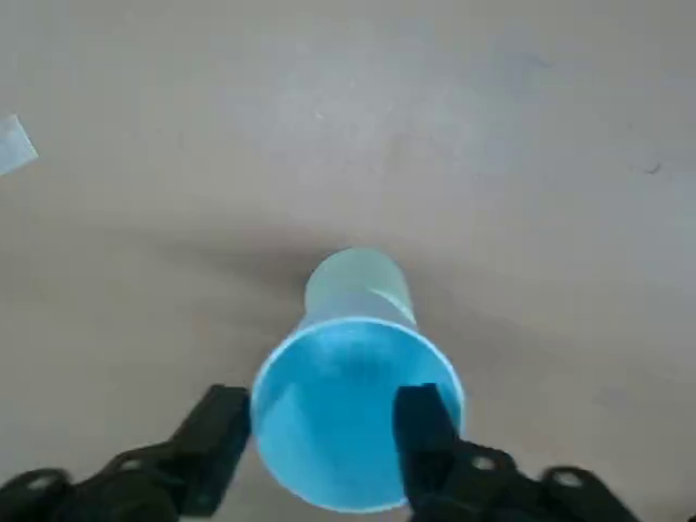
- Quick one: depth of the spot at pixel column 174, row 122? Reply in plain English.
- 28.5 cm, roughly.
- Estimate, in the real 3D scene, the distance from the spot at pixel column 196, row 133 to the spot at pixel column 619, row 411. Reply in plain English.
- It's about 38.8 cm.
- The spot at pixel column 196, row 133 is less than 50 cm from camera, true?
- yes
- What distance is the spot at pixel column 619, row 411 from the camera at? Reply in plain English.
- Estimated at 33.7 cm.
